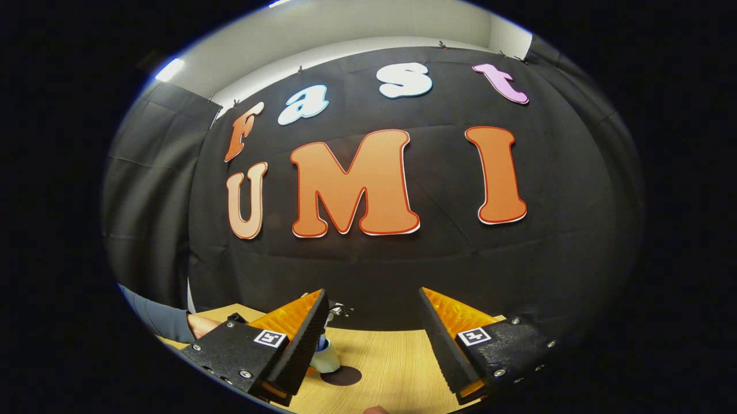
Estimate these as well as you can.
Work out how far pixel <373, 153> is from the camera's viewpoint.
44.0 centimeters.

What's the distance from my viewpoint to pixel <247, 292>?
54.8 centimeters.

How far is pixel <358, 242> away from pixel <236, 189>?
56.1 centimeters.

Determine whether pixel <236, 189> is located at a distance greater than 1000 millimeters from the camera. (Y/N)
N.

